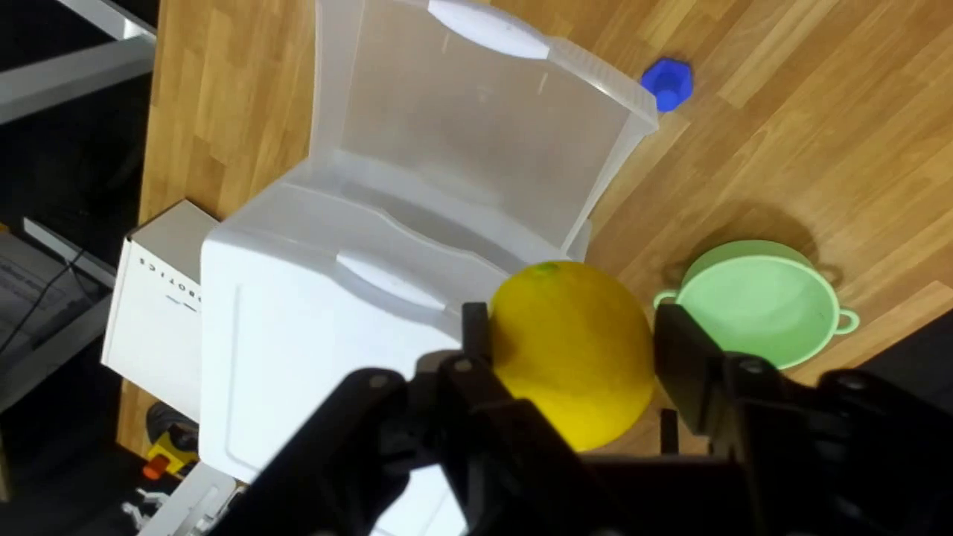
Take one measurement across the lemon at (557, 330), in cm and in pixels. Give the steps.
Actual size: about 5.8 cm
Opposite edges: (504, 282), (645, 409)
Size in pixels = sqrt((645 - 504)^2 + (409 - 282)^2) = 190 px
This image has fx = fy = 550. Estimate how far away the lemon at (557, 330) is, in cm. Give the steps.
Depth = focal length * actual size / size in pixels = 550 * 5.8 / 190 = 16.8 cm
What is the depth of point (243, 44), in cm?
64.1
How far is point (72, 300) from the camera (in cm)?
232.2
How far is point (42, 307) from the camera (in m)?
2.243
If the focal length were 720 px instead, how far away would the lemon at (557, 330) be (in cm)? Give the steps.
Depth = focal length * actual size / size in pixels = 720 * 5.8 / 190 = 22.0 cm
